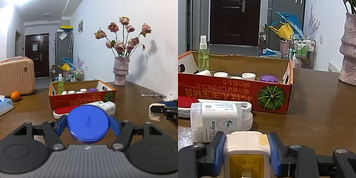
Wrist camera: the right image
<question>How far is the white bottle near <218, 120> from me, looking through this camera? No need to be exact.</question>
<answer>about 13in</answer>
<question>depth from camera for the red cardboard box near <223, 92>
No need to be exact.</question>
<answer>about 18in</answer>
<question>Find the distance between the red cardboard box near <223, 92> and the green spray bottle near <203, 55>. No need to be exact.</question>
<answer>about 9in</answer>
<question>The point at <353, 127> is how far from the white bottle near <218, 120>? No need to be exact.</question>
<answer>about 11in</answer>
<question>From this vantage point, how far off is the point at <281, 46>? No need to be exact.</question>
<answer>about 118in</answer>
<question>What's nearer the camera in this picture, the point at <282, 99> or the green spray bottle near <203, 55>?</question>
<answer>the point at <282, 99></answer>
